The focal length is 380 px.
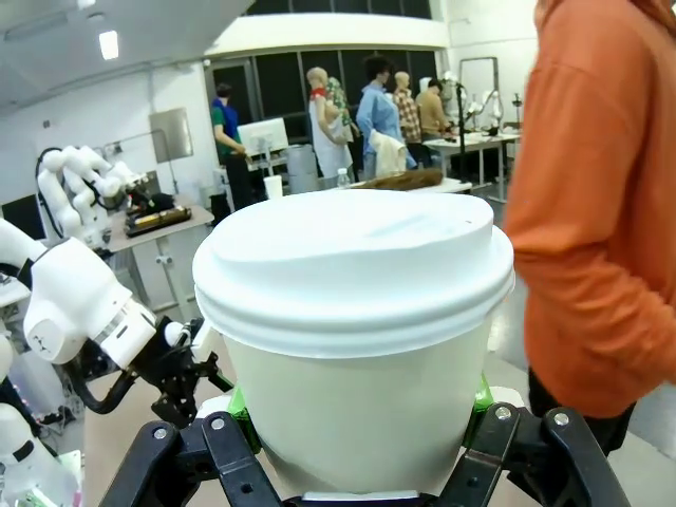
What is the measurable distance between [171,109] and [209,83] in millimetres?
756

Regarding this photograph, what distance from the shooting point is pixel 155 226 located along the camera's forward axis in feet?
6.39

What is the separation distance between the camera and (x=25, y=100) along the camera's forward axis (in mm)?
3925

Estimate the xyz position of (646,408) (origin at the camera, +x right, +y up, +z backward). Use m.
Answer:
(1.548, -0.737, -1.375)

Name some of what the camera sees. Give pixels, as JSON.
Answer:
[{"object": "cup", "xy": [354, 318]}]

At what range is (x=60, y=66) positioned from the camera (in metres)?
3.26

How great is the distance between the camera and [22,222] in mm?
2224

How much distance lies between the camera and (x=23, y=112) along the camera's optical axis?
160.98 inches

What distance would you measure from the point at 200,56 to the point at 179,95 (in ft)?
2.40

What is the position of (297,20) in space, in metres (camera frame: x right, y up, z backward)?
(-0.725, 4.212, -5.788)

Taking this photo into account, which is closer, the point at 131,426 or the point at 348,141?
the point at 131,426

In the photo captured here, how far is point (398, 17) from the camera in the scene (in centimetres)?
667.8

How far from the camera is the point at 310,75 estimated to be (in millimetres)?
3026

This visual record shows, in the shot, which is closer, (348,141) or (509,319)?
(509,319)

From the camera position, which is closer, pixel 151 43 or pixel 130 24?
pixel 130 24

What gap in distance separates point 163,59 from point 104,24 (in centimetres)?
253.6

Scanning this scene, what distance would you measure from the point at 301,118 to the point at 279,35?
1.58 meters

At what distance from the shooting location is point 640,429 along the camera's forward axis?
1.28 m
